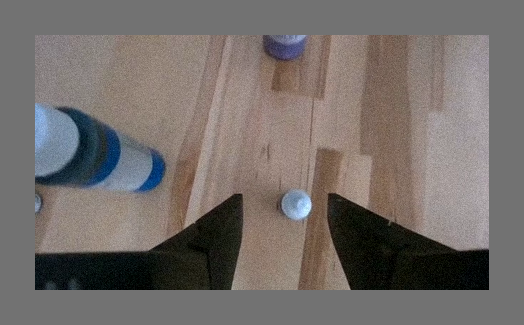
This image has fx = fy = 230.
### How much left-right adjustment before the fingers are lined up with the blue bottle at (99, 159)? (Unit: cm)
8.4 centimeters left.

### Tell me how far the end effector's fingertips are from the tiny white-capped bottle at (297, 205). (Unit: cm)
2.4 centimeters.

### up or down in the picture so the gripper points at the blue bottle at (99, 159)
Up.

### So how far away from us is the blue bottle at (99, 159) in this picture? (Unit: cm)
10.0 centimeters.

